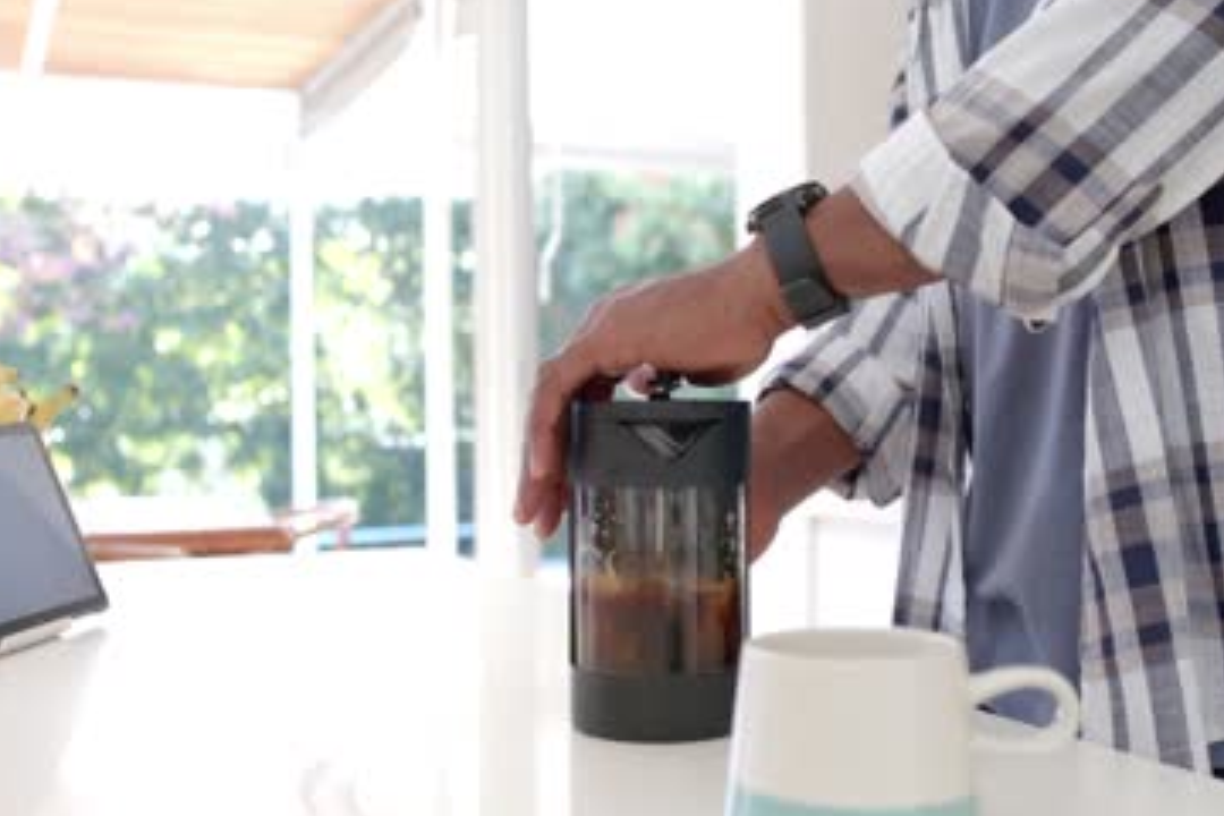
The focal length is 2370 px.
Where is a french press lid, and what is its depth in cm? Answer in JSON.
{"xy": [661, 440], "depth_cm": 123.1}
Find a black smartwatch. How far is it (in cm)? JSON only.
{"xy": [797, 253], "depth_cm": 132.0}
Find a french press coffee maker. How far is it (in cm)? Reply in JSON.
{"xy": [657, 566], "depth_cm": 125.1}
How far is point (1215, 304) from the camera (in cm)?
135.1
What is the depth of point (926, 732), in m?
0.985
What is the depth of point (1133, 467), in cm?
136.6
